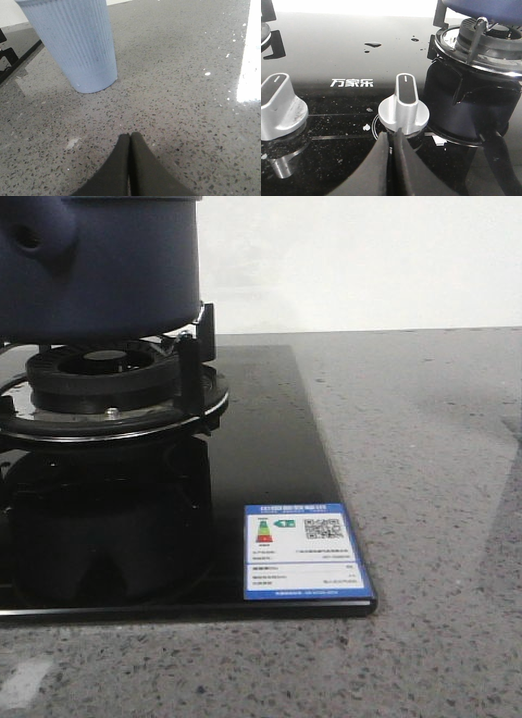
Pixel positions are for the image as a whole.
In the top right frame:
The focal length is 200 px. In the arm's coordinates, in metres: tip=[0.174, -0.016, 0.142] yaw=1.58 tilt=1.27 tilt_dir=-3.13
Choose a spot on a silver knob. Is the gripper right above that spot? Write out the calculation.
Silver knob: pixel (404, 106)
Where the gripper would land: (389, 179)
Offset right in the picture ≈ 0.009 m
Offset up in the picture ≈ 0.031 m
Picture right, in the arm's axes = (cos(yaw), sin(yaw)) = (cos(1.58), sin(1.58)) = (-0.009, 1.000)
Picture up, in the arm's axes = (-sin(yaw), cos(yaw)) = (-1.000, -0.009)
Move = offset right × picture right + offset up × picture up = 0.009 × (-0.009, 1.000) + 0.031 × (-1.000, -0.009) = (-0.031, 0.009) m
Goal = tip + move = (0.174, -0.016) + (-0.031, 0.009) = (0.143, -0.007) m
Distance to move = √((-0.031)² + 0.009²) = 0.032 m
Lined up (within 0.02 m)? 0.032 ≥ 0.02, so no
